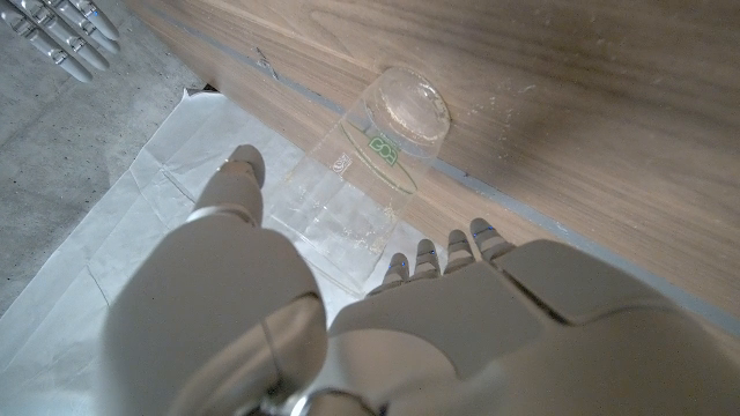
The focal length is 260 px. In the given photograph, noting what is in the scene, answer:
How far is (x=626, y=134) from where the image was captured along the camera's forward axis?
10.8cm

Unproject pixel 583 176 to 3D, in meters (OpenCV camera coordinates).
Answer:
(0.118, -0.019, 0.139)

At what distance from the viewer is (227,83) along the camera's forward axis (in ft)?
1.965

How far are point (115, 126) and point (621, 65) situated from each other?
42.29 inches

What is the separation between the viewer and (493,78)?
12.9 cm

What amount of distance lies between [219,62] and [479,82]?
521 mm

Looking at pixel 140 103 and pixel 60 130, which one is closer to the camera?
pixel 60 130

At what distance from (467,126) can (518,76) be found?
0.162 feet

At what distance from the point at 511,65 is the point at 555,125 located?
0.036 metres

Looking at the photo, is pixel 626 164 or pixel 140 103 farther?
pixel 140 103

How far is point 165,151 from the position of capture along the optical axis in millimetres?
766

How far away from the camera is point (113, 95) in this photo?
72.1 centimetres

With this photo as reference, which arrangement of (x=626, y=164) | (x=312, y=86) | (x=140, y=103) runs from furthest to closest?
(x=140, y=103), (x=312, y=86), (x=626, y=164)

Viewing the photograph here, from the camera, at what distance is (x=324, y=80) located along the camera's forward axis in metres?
0.254

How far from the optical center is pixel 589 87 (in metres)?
0.103

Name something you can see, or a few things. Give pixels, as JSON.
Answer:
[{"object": "cup", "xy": [370, 173]}]

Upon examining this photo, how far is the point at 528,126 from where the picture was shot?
5.38 inches

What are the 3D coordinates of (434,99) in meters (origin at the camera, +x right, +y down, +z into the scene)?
(0.043, -0.064, 0.156)
